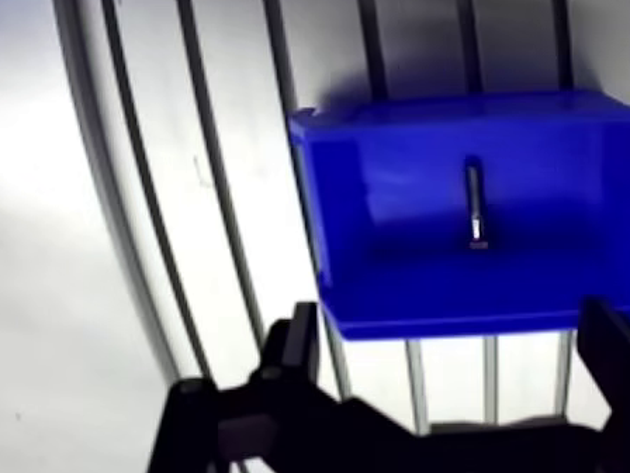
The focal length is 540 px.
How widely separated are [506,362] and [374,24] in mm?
222

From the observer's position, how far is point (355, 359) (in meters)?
0.347

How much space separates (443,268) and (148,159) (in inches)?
7.34

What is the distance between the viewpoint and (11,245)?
35.3cm

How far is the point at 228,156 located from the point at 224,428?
212 mm

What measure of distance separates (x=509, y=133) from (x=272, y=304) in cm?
17.9

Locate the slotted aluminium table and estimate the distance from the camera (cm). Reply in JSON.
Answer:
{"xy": [184, 162], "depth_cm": 31.5}

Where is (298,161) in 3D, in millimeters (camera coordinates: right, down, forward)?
(-9, -42, 304)

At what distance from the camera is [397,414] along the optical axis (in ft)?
1.184

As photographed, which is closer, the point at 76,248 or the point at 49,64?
the point at 49,64

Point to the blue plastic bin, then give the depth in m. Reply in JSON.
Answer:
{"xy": [325, 232], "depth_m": 0.279}

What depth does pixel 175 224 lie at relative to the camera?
1.092ft

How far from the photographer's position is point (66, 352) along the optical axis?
38.4cm

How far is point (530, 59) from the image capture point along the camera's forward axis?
0.834ft

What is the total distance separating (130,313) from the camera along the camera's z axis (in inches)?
13.97

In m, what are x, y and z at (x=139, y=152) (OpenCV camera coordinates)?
(-0.110, -0.052, 0.324)

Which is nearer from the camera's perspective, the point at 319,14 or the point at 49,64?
the point at 319,14

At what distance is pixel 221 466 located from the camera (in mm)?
112

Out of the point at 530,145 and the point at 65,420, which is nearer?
the point at 530,145
